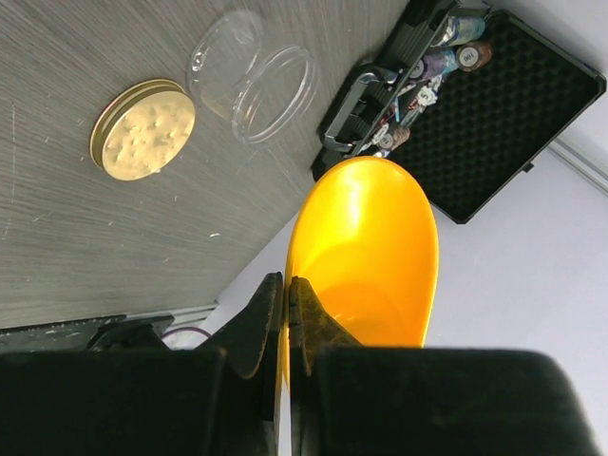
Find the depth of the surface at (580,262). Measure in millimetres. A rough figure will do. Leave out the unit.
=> 802
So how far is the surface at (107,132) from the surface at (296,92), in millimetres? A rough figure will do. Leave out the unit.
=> 153
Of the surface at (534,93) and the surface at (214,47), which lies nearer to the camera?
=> surface at (214,47)
